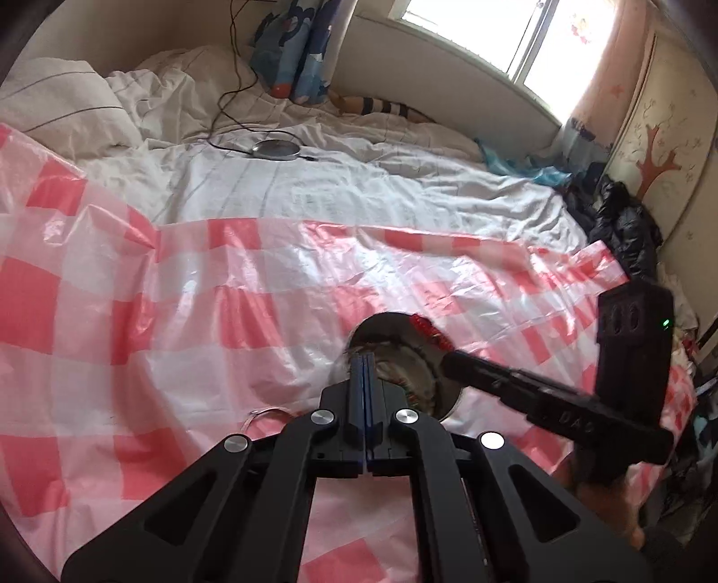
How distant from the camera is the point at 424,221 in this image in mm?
452

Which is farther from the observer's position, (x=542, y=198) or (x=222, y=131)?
(x=542, y=198)

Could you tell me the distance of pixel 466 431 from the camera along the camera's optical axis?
0.693 ft

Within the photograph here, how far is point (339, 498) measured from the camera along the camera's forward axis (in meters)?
0.151

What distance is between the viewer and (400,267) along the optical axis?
0.345 metres

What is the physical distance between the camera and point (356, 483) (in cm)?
16.3

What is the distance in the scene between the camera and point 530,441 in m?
0.209

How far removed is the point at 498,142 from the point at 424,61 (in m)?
0.515

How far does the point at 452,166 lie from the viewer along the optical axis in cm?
69.8

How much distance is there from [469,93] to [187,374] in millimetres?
1254

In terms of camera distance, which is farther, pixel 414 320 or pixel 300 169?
pixel 300 169

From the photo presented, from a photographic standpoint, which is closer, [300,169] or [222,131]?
[300,169]

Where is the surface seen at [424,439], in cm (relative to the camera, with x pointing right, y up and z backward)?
(1.9, -4.1, -6.8)

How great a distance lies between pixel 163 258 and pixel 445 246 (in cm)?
37.3

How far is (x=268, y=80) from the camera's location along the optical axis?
59.9 centimetres

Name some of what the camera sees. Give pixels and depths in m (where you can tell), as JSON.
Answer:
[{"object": "bracelet", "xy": [426, 328]}, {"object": "blue patterned pillow", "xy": [296, 50]}, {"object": "tin", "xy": [386, 325], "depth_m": 0.229}]

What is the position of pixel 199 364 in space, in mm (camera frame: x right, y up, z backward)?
(-111, -51, -167)

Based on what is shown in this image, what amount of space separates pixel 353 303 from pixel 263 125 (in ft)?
1.794
